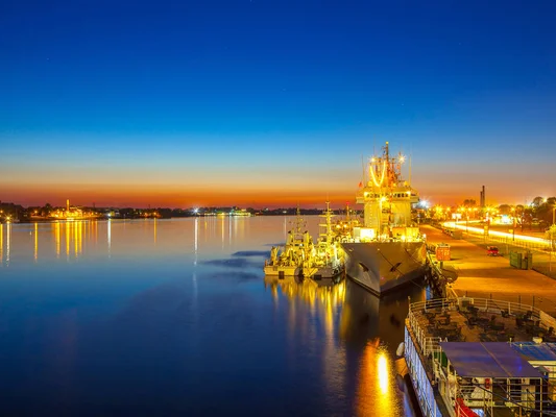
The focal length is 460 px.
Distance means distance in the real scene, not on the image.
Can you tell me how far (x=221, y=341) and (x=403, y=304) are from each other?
16.9 metres

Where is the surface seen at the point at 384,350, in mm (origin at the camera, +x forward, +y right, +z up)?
(27124, 6249, -8363)

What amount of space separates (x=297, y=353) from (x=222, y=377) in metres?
5.44

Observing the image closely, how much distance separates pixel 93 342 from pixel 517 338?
982 inches

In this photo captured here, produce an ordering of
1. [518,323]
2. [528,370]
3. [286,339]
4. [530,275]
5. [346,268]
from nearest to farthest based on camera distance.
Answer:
1. [528,370]
2. [518,323]
3. [286,339]
4. [530,275]
5. [346,268]

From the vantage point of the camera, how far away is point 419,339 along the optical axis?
19.4 meters

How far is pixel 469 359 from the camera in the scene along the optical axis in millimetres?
13087

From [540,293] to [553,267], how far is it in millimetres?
13860

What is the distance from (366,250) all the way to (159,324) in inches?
743

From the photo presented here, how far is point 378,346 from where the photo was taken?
28.0 m

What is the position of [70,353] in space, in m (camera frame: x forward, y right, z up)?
(28.03, -12.47, -8.76)

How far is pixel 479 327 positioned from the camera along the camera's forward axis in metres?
20.4

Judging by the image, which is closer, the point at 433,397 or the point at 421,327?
the point at 433,397

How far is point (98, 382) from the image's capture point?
75.8 feet

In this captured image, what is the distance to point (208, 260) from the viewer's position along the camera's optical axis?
7997 centimetres

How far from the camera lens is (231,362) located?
2597cm

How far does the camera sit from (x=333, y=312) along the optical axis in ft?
123

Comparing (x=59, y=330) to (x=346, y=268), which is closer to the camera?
(x=59, y=330)

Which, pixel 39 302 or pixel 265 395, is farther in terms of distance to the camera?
pixel 39 302

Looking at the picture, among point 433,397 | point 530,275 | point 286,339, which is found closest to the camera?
point 433,397

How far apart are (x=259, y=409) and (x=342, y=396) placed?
12.8 ft

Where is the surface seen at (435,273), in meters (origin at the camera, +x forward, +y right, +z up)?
(43.78, 14.95, -6.20)

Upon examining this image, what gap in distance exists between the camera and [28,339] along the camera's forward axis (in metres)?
31.4
